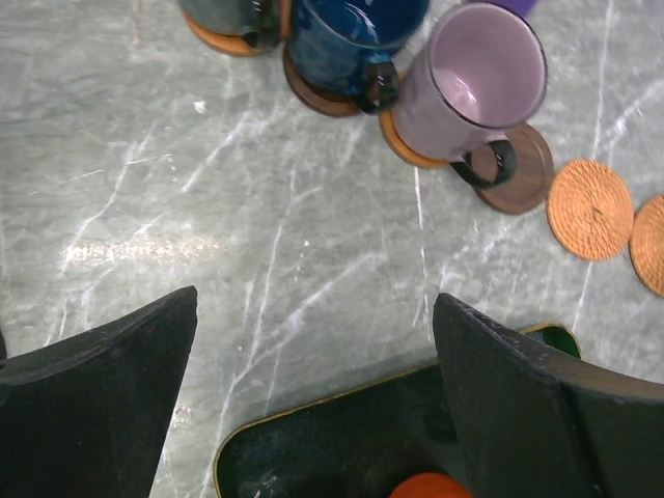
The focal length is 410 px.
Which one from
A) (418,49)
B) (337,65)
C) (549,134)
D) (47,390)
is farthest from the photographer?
(549,134)

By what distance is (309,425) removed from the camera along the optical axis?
312 mm

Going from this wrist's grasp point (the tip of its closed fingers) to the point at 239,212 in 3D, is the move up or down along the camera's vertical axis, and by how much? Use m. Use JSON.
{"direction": "up", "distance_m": 0.048}

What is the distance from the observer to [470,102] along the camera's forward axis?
0.35 m

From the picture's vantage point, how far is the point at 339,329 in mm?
326

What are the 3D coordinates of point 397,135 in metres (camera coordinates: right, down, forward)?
(0.057, -0.098, 0.343)

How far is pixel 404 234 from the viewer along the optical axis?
345mm

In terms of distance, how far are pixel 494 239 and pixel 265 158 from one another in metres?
0.21

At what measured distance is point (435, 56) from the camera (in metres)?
0.31

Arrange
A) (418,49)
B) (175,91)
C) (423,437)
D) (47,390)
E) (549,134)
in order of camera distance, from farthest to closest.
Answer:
(549,134), (418,49), (423,437), (175,91), (47,390)

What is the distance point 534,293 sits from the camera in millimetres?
371

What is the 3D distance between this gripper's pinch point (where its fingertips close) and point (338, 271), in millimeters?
181

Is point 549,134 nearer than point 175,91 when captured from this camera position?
No

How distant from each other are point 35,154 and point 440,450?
38.4 cm

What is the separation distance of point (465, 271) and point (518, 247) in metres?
0.06

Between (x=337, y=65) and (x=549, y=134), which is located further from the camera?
(x=549, y=134)

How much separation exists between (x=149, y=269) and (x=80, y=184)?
3.09 inches

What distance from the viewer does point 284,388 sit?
31.3 centimetres

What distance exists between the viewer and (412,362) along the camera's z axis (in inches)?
13.33

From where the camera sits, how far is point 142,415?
10.7 cm

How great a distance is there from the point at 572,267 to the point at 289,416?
0.959 feet

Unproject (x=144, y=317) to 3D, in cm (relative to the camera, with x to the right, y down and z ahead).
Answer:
(-5.1, 1.8, 11.1)

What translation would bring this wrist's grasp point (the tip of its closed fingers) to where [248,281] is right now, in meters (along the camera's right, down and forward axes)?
(-0.057, 0.005, 0.163)

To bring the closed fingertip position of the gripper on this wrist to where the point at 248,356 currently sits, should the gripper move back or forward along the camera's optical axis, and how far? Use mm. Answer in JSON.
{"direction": "forward", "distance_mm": 159}

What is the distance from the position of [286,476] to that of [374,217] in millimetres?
214

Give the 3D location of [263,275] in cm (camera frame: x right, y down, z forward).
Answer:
(-5.2, 1.8, 31.6)

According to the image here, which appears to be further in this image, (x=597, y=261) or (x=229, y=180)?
(x=597, y=261)
